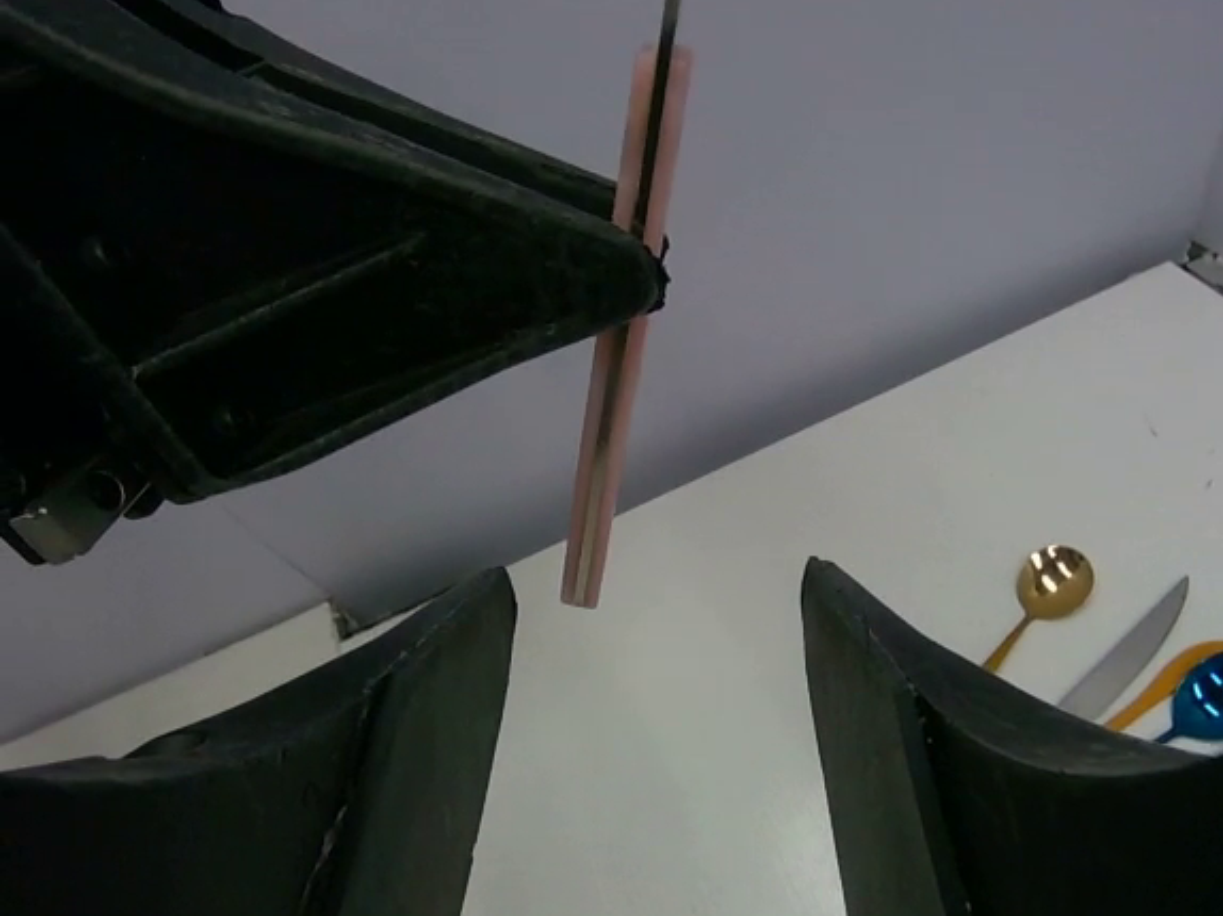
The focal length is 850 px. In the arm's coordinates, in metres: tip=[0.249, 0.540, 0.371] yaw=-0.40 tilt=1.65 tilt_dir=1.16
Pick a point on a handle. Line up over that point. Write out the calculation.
Handle: at (614, 367)
Where the gripper would land: below the image
Offset right in the image: about -0.002 m
Offset up in the image: about 0.024 m
Image right, in the arm's axes = (cos(yaw), sin(yaw)) = (cos(-0.40), sin(-0.40)) = (0.921, -0.389)
Image up, in the arm's axes = (-sin(yaw), cos(yaw)) = (0.389, 0.921)
Move = offset right * image right + offset up * image up = -0.002 * (0.921, -0.389) + 0.024 * (0.389, 0.921) = (0.007, 0.023) m
New position = tip + move = (0.249, 0.540) + (0.007, 0.023) = (0.256, 0.563) m
Distance to move = sqrt(0.007^2 + 0.023^2) = 0.024 m
Already lined up (within 0.02 m)? 0.024 >= 0.02, so no
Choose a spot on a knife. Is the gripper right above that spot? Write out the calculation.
Knife: at (1130, 642)
Where the gripper would land: below the image
Offset right in the image: about 0.203 m
Offset up in the image: about 0.170 m
Image right, in the arm's axes = (cos(yaw), sin(yaw)) = (cos(-0.40), sin(-0.40)) = (0.921, -0.389)
Image up, in the arm's axes = (-sin(yaw), cos(yaw)) = (0.389, 0.921)
Move = offset right * image right + offset up * image up = 0.203 * (0.921, -0.389) + 0.170 * (0.389, 0.921) = (0.253, 0.078) m
New position = tip + move = (0.249, 0.540) + (0.253, 0.078) = (0.502, 0.618) m
Distance to move = sqrt(0.253^2 + 0.078^2) = 0.265 m
Lined up (within 0.02 m)? 0.265 >= 0.02, so no
